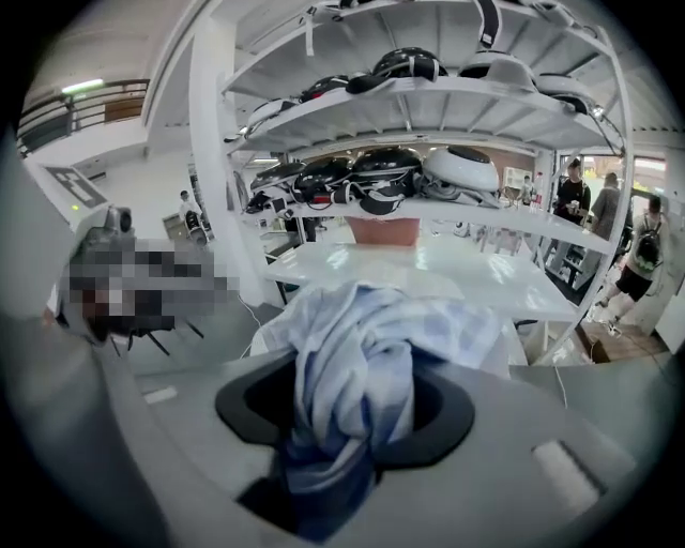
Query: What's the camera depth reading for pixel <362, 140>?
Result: 35.8 inches
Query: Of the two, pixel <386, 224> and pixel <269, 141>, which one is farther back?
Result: pixel <386, 224>
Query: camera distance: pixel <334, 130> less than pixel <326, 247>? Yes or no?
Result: yes
